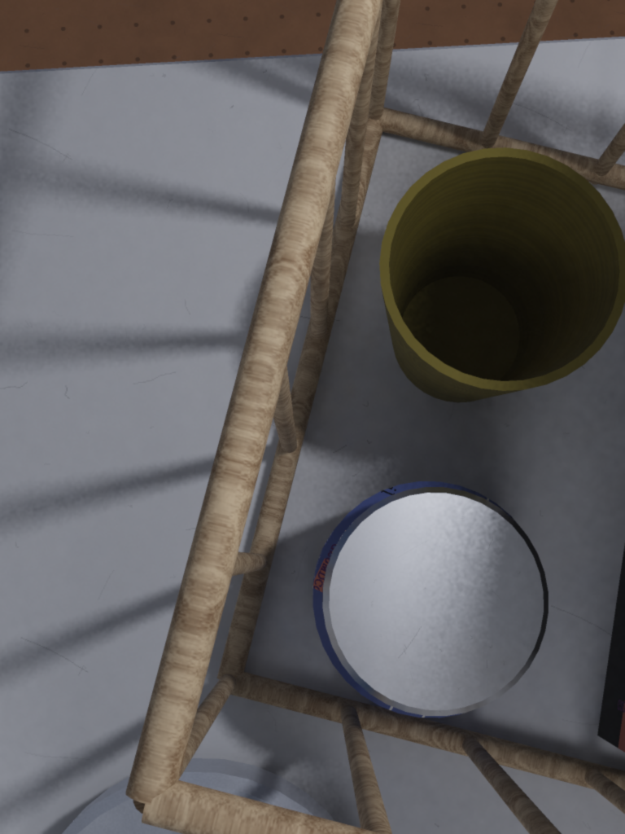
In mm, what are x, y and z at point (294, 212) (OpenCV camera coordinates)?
(-4, -42, 225)

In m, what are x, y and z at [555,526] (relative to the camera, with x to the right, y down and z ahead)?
(0.097, 0.044, 0.433)

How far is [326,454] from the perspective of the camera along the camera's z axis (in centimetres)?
43.7

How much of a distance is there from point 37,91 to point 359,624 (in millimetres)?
270

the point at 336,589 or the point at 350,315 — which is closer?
the point at 336,589

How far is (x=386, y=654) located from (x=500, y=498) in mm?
121

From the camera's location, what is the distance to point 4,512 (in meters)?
0.43

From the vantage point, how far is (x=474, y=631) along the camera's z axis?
33.5cm

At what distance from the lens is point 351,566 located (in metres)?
0.34

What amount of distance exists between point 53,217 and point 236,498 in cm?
26.9

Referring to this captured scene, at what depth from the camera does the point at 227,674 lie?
1.350 ft

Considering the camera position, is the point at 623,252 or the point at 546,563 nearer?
the point at 623,252

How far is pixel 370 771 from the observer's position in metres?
0.29

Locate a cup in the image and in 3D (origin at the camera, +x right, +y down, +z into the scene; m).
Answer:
[500, 274], at (0.074, -0.056, 0.429)

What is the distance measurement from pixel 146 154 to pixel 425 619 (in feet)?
0.77

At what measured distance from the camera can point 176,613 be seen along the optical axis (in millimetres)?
216

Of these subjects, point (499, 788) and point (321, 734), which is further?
point (321, 734)

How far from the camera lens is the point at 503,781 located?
332mm
